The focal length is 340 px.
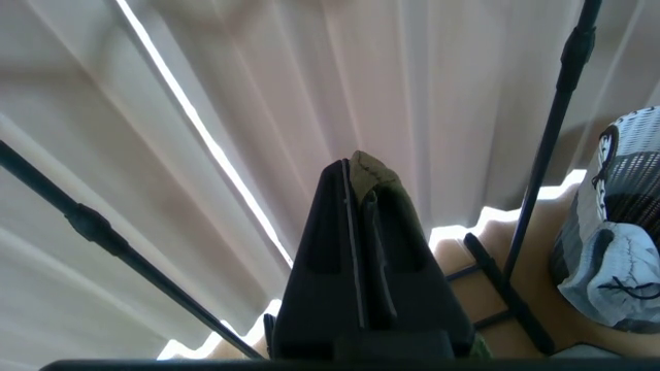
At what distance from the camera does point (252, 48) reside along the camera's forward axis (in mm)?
570

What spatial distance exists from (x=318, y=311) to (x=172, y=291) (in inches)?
24.30

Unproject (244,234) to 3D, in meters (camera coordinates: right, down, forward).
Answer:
(-0.200, 0.126, 0.858)

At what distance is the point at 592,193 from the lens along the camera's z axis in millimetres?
725

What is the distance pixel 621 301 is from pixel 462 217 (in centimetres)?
55.3

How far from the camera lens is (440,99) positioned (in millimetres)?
764

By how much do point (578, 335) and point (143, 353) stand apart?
1.348 metres

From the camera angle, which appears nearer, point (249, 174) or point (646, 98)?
point (249, 174)

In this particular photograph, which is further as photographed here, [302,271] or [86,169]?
[86,169]

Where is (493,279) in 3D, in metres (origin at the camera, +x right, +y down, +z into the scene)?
(0.529, 0.299, 1.053)

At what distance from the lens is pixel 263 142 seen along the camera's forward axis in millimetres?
704

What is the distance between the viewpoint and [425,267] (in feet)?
0.277

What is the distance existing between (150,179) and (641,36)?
115.4cm

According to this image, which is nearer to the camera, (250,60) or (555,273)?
(250,60)

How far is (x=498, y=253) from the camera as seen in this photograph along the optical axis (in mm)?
1123

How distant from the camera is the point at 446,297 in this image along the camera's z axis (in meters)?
0.077

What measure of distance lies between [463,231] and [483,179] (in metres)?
0.255

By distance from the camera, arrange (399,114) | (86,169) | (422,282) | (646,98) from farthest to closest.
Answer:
1. (646,98)
2. (399,114)
3. (86,169)
4. (422,282)

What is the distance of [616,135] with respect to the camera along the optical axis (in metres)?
0.719

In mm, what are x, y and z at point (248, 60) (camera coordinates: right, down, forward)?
(-133, -217, 593)

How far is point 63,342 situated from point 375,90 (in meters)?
1.095

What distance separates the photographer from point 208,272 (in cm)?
90.8

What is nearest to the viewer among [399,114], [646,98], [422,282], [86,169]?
[422,282]
